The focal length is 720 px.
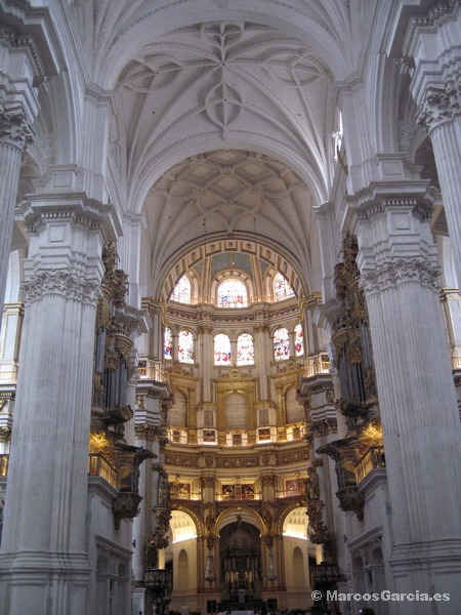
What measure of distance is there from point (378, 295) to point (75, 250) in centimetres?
707

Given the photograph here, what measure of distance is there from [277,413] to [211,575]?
890cm

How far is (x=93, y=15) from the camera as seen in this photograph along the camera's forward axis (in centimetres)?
1889

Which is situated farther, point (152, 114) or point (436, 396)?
point (152, 114)

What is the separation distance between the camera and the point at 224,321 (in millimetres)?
40500

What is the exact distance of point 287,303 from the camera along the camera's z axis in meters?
39.7

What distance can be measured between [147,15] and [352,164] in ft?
23.9

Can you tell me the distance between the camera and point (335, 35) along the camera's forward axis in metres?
19.3

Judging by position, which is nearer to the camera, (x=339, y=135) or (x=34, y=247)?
(x=34, y=247)

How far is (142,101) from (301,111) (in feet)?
18.2

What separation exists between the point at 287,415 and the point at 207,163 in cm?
1419

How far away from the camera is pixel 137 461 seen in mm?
20406

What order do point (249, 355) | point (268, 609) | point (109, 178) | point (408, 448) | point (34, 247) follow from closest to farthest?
point (408, 448), point (34, 247), point (109, 178), point (268, 609), point (249, 355)

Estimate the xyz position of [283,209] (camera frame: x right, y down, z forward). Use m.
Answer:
(2.48, -4.60, 33.91)

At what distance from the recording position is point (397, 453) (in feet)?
48.1

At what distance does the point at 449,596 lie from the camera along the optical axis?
1269 cm

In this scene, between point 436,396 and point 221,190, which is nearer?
point 436,396

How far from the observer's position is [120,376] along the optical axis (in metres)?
20.9

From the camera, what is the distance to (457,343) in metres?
26.0

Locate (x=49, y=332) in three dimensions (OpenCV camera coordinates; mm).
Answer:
(-3953, 549, 15750)

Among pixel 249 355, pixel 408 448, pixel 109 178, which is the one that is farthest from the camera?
pixel 249 355

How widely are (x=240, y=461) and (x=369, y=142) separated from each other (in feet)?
76.5

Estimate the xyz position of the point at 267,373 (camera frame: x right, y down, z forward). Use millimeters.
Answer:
(2034, 3594, 39188)
